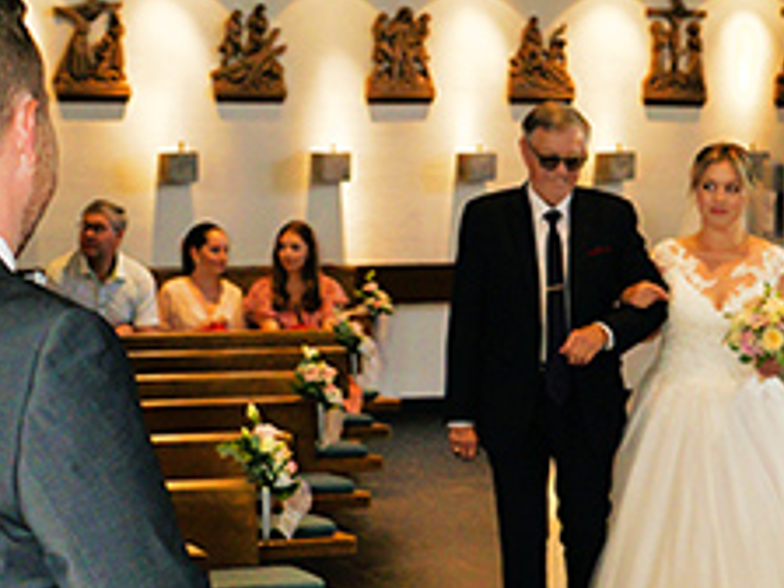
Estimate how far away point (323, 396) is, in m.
8.148
